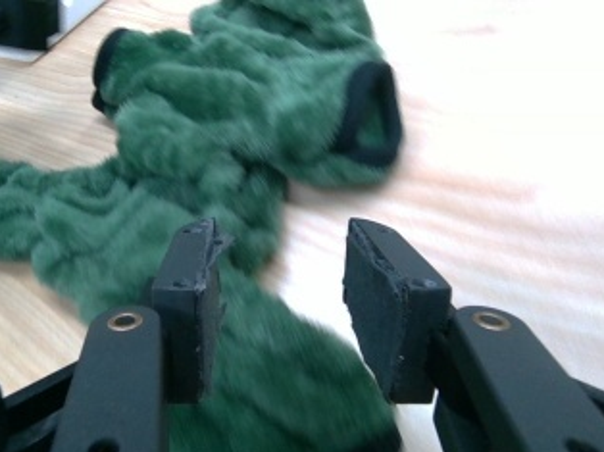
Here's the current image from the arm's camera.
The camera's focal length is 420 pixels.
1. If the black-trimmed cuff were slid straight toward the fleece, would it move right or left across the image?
left
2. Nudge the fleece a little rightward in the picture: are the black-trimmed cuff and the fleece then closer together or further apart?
closer together
